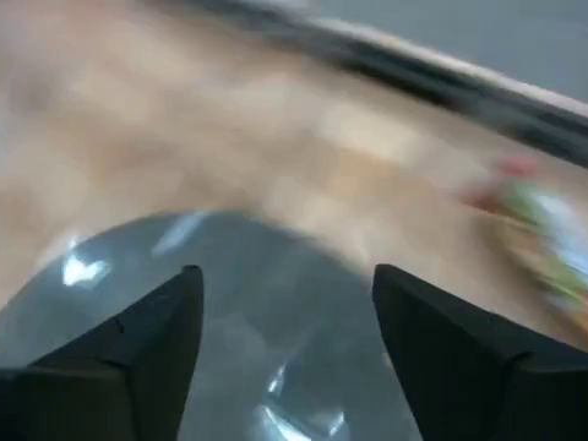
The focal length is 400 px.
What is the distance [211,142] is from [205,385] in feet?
0.600

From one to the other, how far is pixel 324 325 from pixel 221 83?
0.218 metres

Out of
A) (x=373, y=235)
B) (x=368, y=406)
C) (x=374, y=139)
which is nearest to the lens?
(x=368, y=406)

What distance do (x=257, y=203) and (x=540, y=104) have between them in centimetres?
19.9

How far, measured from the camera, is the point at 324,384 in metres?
0.247

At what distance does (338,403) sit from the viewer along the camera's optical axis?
24.2 centimetres

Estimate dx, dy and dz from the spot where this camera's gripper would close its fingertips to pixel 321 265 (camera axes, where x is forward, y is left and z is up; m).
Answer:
(0.161, -0.017, -0.012)

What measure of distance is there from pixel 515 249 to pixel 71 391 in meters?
0.266

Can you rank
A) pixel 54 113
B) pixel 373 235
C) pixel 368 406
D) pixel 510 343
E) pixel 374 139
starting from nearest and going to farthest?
pixel 510 343 → pixel 368 406 → pixel 373 235 → pixel 374 139 → pixel 54 113

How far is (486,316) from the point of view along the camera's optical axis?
0.077 metres

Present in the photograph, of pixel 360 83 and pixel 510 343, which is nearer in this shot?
pixel 510 343

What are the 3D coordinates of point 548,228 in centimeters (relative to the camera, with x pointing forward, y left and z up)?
(25.7, -15.5, -0.5)

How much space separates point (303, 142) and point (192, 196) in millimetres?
95

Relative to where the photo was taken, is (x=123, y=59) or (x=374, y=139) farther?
(x=123, y=59)

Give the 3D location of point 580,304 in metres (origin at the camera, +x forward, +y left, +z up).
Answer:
(0.239, -0.161, -0.048)

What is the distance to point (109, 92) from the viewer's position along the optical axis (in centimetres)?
35.9

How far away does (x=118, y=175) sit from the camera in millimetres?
326

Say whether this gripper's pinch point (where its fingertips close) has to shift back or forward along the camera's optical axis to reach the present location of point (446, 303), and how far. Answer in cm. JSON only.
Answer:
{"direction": "back", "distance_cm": 2.7}

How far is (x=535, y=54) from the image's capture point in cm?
28.9

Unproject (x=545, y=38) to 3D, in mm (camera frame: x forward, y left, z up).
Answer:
(294, -176, 128)

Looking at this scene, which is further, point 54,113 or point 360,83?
point 54,113

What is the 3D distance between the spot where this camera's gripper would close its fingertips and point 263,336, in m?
0.164

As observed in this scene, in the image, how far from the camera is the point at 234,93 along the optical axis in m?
0.333

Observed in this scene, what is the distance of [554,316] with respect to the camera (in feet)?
0.787

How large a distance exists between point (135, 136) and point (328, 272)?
20.5cm

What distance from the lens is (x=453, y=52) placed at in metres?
0.301

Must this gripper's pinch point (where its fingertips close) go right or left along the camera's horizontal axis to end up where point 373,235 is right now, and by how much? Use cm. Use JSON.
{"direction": "right", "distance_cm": 5.1}
